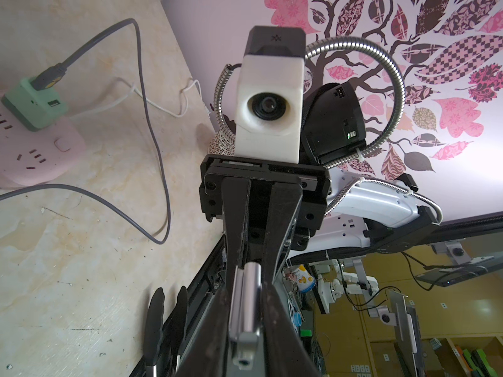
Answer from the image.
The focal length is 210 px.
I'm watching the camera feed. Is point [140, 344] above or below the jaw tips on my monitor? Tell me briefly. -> In the photo, point [140, 344] is below the jaw tips.
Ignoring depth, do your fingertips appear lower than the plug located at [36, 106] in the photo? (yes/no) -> Yes.
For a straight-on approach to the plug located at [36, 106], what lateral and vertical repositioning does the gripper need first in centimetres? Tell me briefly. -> About 21.6 cm left and 5.3 cm up.
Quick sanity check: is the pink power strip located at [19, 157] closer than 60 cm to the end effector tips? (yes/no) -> yes
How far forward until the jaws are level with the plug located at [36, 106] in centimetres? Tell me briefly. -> Looks like 16.7 cm.
